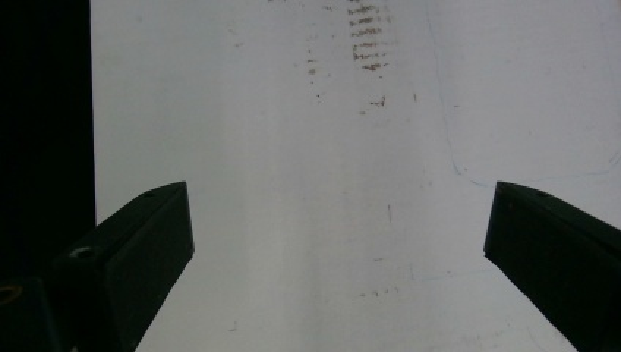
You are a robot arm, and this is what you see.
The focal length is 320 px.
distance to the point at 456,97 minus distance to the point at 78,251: 23 cm.
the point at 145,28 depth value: 27 cm.
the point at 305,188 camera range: 27 cm.
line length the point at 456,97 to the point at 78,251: 30 cm.
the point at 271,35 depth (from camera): 28 cm.
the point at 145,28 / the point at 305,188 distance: 19 cm.
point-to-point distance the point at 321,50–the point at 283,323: 23 cm.
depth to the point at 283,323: 25 cm.
